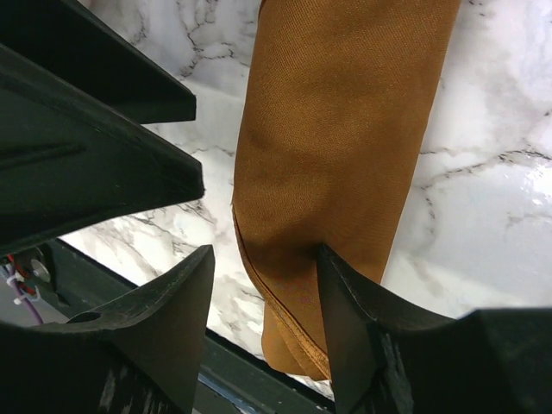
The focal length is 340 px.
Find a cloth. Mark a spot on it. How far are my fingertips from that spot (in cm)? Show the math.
Where the fingertips would meet: at (264, 253), depth ≈ 14.9 cm
Cloth: at (346, 72), depth ≈ 11.1 cm
Forward = object depth − fingertip depth = 11.1 − 14.9 = -3.8 cm
Right of the fingertips ≈ 2.8 cm
Down from the fingertips ≈ -6.4 cm
Straight-line distance = √(forward² + right² + down²) = √((-3.8)² + 2.8² + (-6.4)²) = 8.0 cm
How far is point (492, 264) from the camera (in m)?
0.14
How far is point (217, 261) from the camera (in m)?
0.23
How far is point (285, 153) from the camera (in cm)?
12.3
